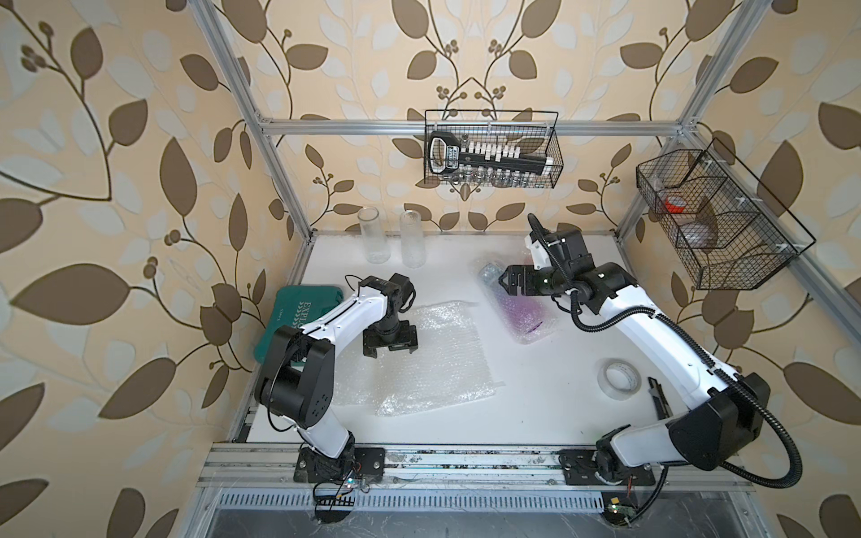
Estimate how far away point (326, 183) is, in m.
1.105
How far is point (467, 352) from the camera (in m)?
0.937
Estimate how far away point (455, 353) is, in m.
0.926
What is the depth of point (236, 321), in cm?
87.2
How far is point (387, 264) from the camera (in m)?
1.150
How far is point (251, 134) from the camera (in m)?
0.941
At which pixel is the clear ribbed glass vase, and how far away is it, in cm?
(414, 249), 109.2 cm
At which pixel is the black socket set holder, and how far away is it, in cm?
(446, 152), 85.4 cm
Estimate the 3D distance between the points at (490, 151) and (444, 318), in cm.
48.7
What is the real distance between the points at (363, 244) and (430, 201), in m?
0.275
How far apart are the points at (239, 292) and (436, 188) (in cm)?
66.0
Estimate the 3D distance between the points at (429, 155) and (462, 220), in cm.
39.3
